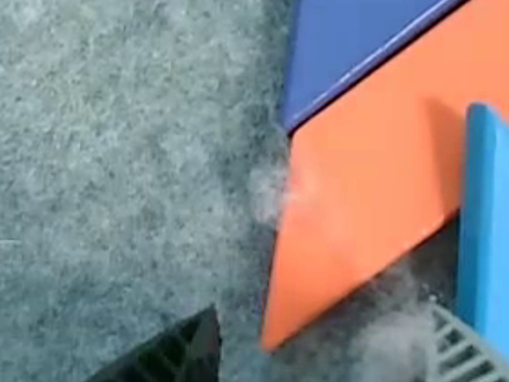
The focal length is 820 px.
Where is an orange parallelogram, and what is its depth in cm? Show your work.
Location: (375, 162)
Endpoints: (359, 85), (454, 211)
Span in pixels = sqrt((454 - 359)^2 + (211 - 85)^2) = 158 px
Real span: about 2.4 cm
Depth = focal length * real span / span in pixels = 820 * 2.4 / 158 = 12.5 cm
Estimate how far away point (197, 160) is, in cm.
14.0
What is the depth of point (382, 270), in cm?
12.5
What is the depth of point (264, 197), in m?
0.14
